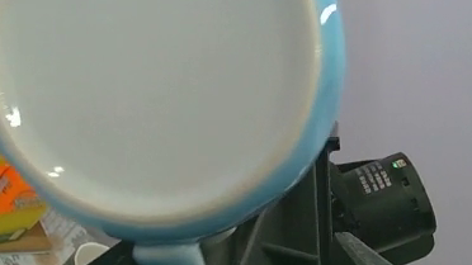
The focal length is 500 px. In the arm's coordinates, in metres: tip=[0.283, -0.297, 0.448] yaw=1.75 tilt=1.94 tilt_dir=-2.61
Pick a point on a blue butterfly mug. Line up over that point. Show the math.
Blue butterfly mug: pixel (159, 58)
Spot straight below the gripper: (224, 259)
Offset right in the image: about -0.051 m
Offset up in the image: about -0.031 m, after correcting for the viewing angle (in raw pixels, the point is above the landing spot)
Image right, in the arm's axes = (cos(yaw), sin(yaw)) = (cos(1.75), sin(1.75)) = (-0.178, 0.984)
Image up, in the arm's axes = (-sin(yaw), cos(yaw)) = (-0.984, -0.178)
Move = offset right * image right + offset up * image up = -0.051 * (-0.178, 0.984) + (-0.031) * (-0.984, -0.178) = (0.040, -0.045) m
Goal = tip + move = (0.283, -0.297) + (0.040, -0.045) = (0.323, -0.342) m
Length of the move = sqrt(0.040^2 + (-0.045)^2) = 0.060 m
Lined up before moving (within 0.02 m)? 0.060 >= 0.02, so no
